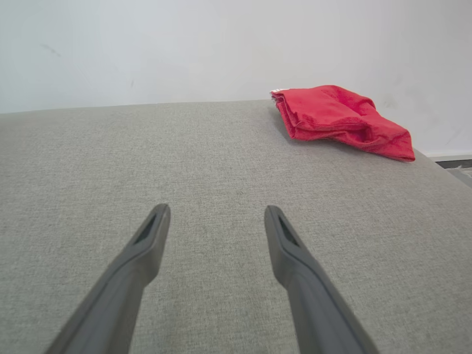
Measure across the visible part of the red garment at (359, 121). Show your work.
Real size ≈ 15.9 cm
Opposite edges: (276, 104), (408, 131)
Size in pixels = √((408 - 276)² + (131 - 104)²) = 135 px
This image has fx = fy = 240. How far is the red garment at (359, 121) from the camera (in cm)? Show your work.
Distance from the camera = focal length · real size / size in pixels = 240 · 15.9 / 135 = 28.3 cm
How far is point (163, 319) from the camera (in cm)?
14.6
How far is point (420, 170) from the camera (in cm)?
27.4
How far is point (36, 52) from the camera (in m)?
0.523
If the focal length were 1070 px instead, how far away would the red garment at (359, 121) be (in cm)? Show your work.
Distance from the camera = focal length · real size / size in pixels = 1070 · 15.9 / 135 = 126.0 cm
